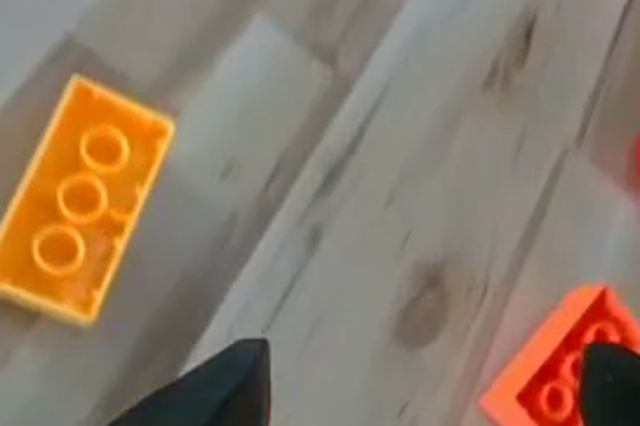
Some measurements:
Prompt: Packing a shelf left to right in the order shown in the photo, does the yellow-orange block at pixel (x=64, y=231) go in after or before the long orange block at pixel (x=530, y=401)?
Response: before

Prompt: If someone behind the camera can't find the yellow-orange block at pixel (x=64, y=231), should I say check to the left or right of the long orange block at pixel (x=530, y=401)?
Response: left

